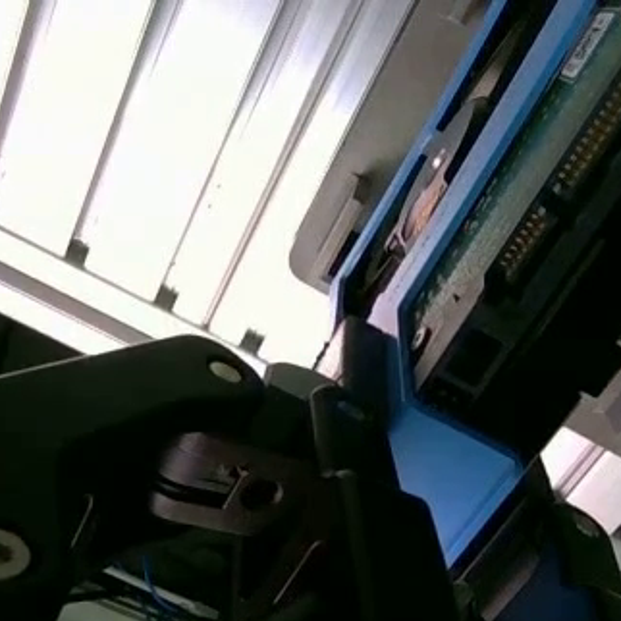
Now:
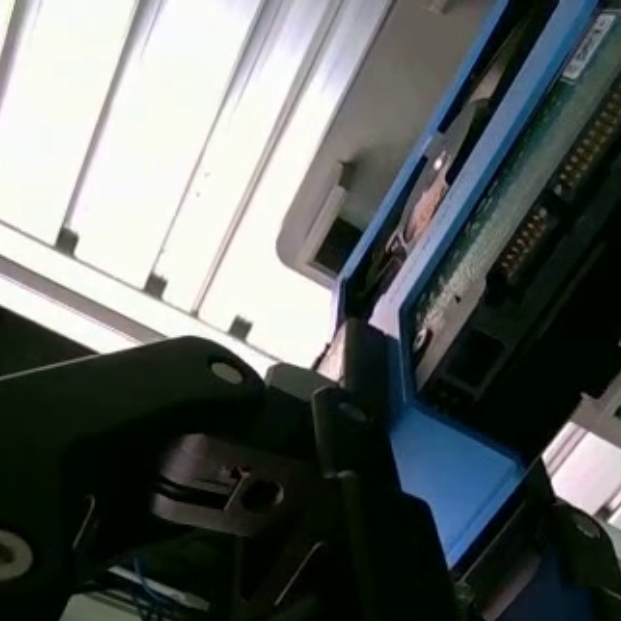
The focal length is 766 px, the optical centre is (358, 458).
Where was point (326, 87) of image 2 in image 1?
[342, 98]
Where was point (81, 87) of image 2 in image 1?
[93, 97]
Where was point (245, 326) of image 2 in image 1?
[257, 340]
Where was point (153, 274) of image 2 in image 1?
[164, 287]
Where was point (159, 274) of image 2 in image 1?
[169, 287]
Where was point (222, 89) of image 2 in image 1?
[237, 97]
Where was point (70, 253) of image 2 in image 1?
[80, 265]
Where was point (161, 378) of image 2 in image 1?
on the gripper
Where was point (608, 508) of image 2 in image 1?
out of view
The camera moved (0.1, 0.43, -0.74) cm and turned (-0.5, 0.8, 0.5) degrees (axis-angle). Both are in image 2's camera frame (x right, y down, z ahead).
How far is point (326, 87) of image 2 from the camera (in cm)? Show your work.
Match in image 1: (342, 98)
Lens distortion: small
Corrected for the turn = (342, 98) rotated by (0.5, -0.8, -0.5) degrees = (328, 90)
Parallax in y = 90 - 87 = 3 px, too small to triangulate
Estimated depth ~ 28.4 cm
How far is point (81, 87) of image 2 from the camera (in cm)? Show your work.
Match in image 1: (93, 97)
Lens distortion: small
Corrected for the turn = (93, 97) rotated by (0.5, -0.8, -0.5) degrees = (77, 89)
Parallax in x = 77 - 81 = -4 px, too small to triangulate
Estimated depth ~ 28.6 cm
